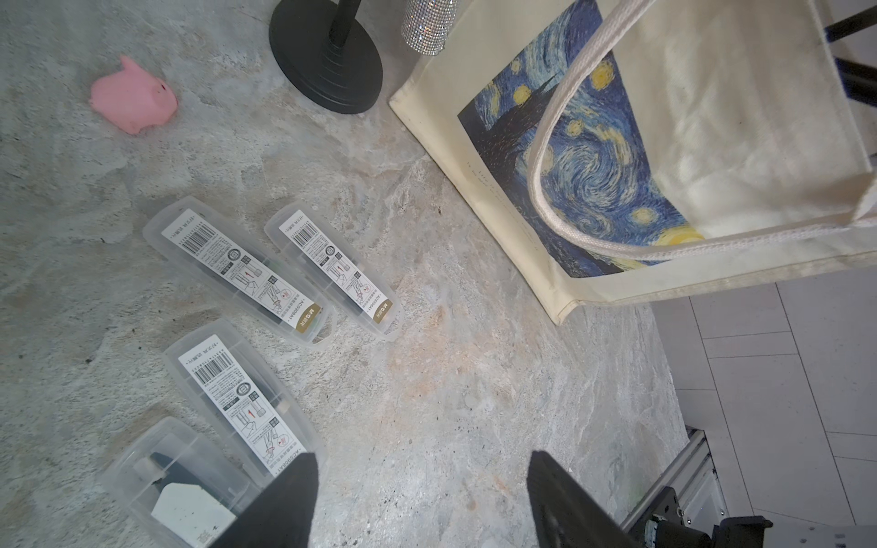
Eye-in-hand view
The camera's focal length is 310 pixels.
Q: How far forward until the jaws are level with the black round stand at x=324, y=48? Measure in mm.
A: 302
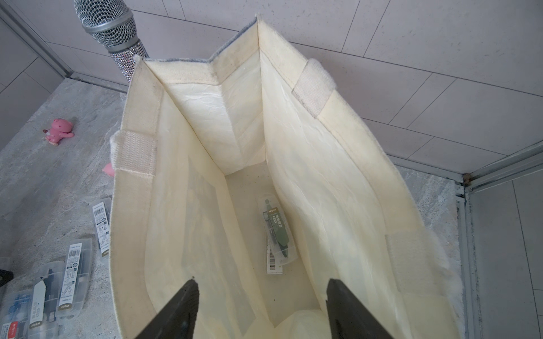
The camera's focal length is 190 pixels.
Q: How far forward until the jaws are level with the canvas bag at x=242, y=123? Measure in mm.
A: 227
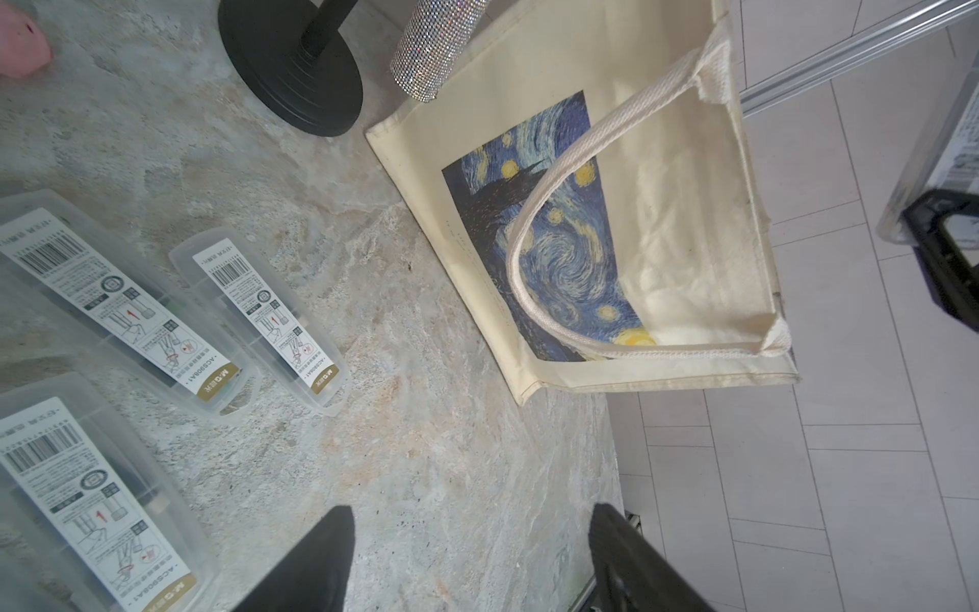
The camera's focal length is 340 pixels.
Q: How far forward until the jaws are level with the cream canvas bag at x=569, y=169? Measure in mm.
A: 172
